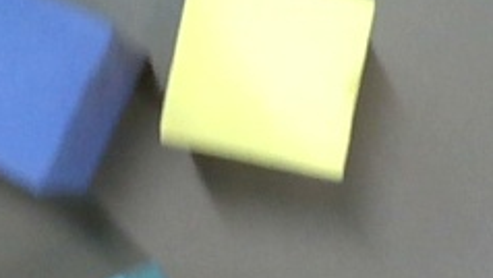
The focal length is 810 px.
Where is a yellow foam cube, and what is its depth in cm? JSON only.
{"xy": [270, 44], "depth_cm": 26.1}
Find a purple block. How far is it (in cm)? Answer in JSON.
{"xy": [11, 75], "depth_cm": 26.6}
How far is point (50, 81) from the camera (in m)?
0.266
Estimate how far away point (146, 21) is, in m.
0.321
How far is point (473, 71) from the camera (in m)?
0.319
